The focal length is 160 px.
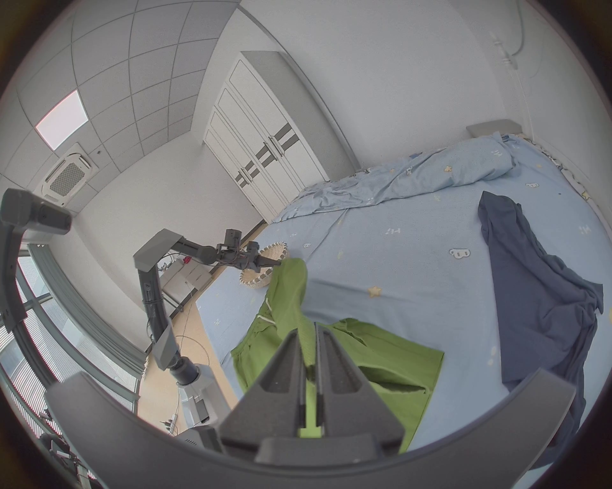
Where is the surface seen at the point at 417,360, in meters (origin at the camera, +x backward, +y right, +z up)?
(-0.193, 0.176, -0.182)

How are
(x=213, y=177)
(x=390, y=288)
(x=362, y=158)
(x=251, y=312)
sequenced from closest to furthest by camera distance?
(x=390, y=288) → (x=251, y=312) → (x=362, y=158) → (x=213, y=177)

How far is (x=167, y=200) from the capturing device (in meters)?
2.670

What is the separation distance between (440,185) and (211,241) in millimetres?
3715

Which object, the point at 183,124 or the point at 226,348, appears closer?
the point at 226,348

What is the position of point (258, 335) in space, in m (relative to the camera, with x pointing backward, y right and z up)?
(-0.443, -0.140, -0.268)

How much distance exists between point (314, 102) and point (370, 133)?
661mm

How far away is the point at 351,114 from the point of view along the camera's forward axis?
1.321 meters

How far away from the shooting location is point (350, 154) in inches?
64.54

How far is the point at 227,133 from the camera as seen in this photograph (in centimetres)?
169.1

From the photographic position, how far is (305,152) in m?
1.376

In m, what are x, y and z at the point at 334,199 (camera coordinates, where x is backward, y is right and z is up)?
(-0.941, 0.174, 0.265)

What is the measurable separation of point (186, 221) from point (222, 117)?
2.262 metres

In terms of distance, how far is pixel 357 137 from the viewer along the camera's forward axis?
1.475 m

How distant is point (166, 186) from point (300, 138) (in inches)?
122.14

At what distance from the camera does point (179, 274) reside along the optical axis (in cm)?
267.4

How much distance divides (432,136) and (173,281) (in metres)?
4.316

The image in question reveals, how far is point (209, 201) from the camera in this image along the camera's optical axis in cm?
321.4

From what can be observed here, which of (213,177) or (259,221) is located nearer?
(213,177)

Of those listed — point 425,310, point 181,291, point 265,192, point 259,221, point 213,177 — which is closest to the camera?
point 425,310

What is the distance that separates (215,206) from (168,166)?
1393 millimetres

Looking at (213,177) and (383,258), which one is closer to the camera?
(383,258)

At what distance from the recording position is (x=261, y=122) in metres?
1.350
